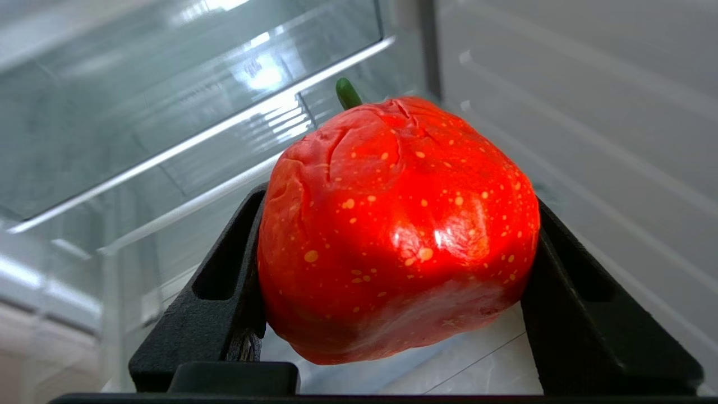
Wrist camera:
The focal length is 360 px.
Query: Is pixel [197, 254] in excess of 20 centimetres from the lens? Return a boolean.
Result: true
